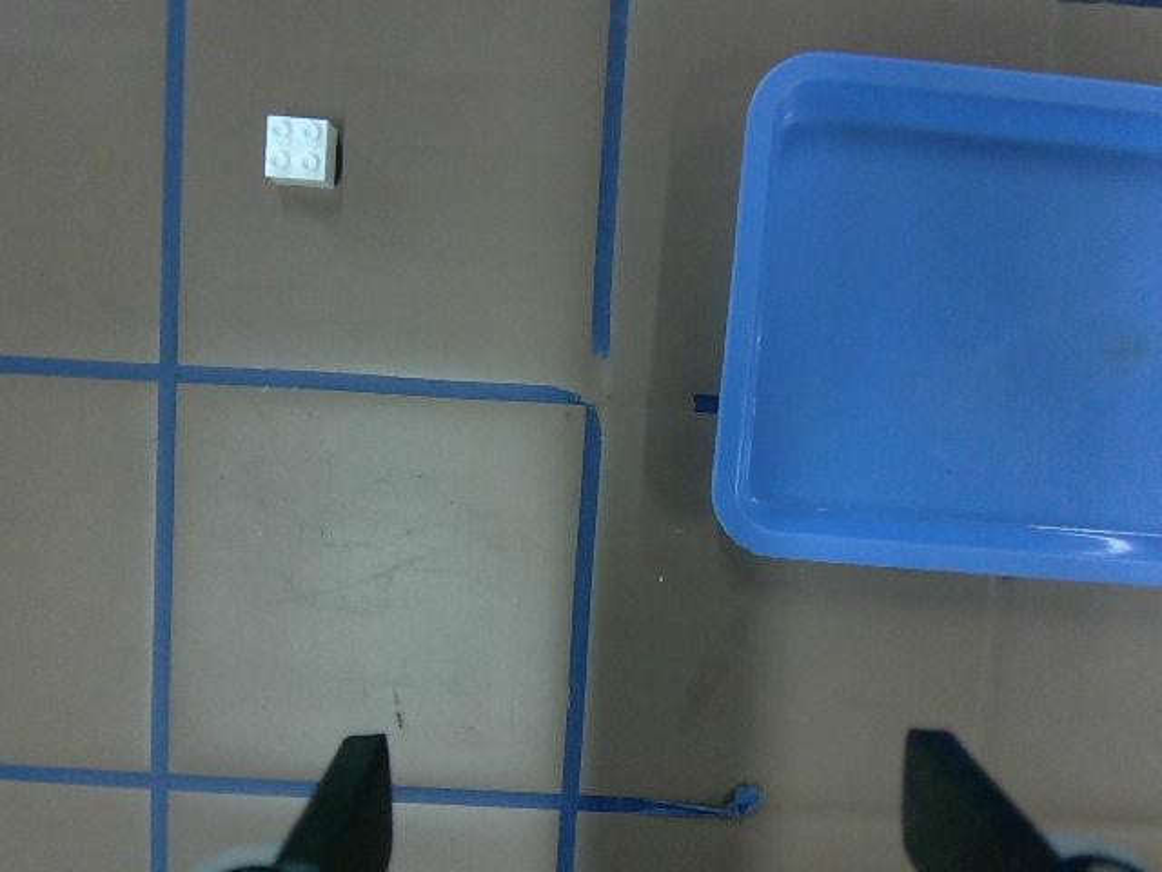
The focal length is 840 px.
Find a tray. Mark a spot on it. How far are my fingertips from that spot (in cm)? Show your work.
Where the fingertips would meet: pixel (650, 741), depth ~ 16.0 cm
Tray: pixel (963, 309), depth ~ 47.2 cm
Forward = object depth - fingertip depth = 47.2 - 16.0 = 31.2 cm
Right of the fingertips ~ 19.9 cm
Down from the fingertips ~ -13.0 cm
Straight-line distance = sqrt(forward**2 + right**2 + down**2) = sqrt(31.2**2 + 19.9**2 + (-13.0)**2) = 39.2 cm
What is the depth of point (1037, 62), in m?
0.463
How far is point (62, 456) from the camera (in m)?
0.475
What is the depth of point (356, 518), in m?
0.481
